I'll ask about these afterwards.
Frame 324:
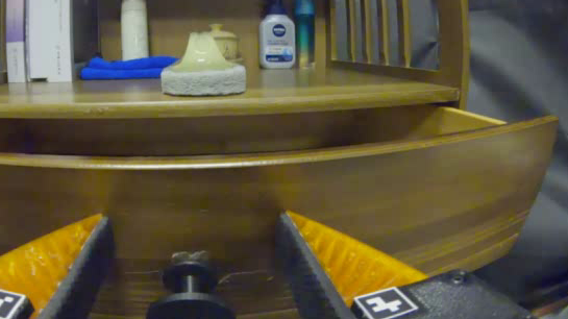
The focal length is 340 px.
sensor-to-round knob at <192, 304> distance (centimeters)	11.6
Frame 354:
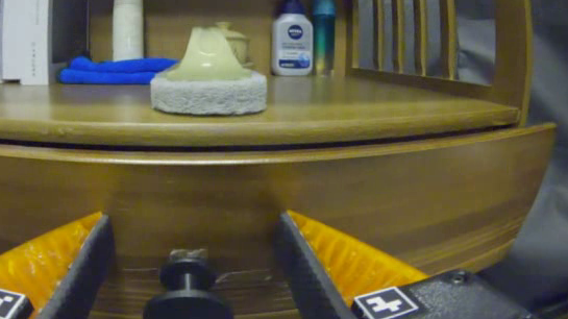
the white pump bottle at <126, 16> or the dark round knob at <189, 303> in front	dark round knob
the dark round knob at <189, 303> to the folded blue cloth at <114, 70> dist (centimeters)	29.9
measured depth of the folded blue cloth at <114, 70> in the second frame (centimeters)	31.1
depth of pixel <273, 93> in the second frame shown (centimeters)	29.3
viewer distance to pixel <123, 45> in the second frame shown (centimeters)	38.1
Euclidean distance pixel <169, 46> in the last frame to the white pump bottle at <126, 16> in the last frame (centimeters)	9.1
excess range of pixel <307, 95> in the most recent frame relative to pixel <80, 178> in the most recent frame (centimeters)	15.5
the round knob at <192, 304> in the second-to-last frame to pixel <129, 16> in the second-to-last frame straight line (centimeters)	49.6
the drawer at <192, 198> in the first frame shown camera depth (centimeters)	14.3
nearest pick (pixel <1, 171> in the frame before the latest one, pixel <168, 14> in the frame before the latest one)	pixel <1, 171> in the frame before the latest one
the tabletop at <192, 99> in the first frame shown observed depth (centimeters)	24.7
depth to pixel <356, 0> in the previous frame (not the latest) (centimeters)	47.1
